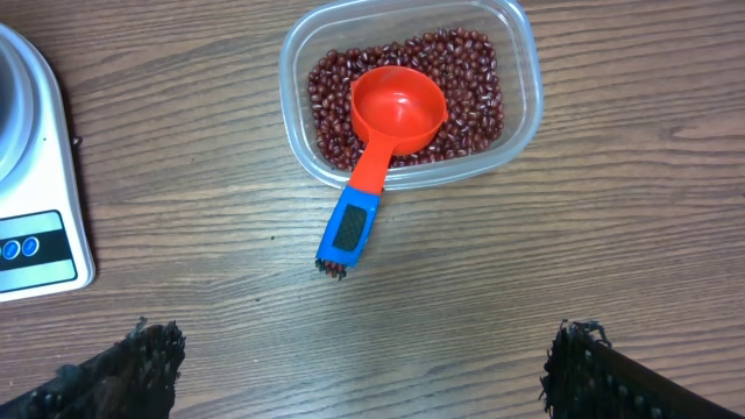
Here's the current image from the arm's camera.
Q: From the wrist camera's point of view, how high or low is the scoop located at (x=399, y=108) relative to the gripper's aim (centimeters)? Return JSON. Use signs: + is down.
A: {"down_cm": -2.2}
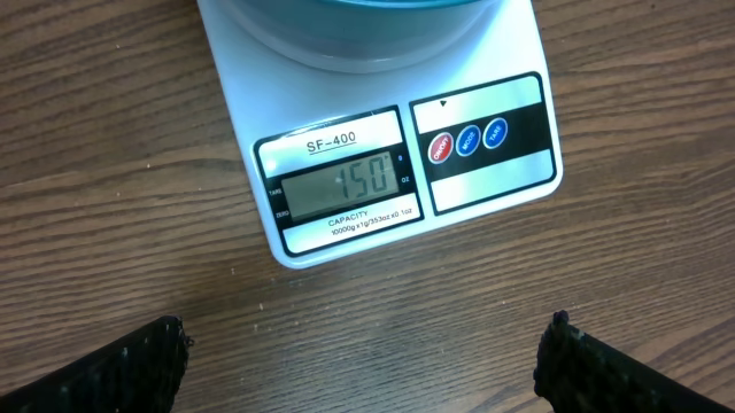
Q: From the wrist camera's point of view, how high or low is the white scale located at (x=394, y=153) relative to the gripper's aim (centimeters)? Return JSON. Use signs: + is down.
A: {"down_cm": -1.8}
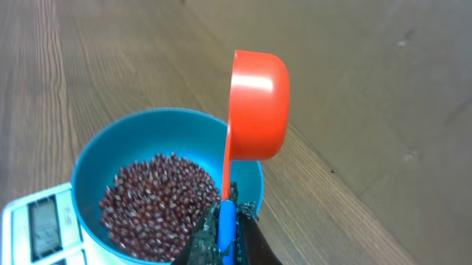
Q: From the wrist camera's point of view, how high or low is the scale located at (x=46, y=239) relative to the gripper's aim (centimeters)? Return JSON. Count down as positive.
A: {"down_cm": 12.0}
